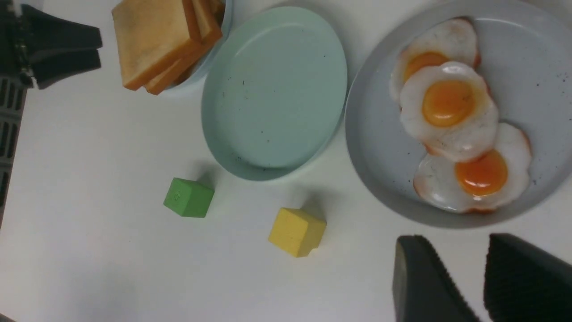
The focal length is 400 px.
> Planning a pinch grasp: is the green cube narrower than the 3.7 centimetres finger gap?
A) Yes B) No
B) No
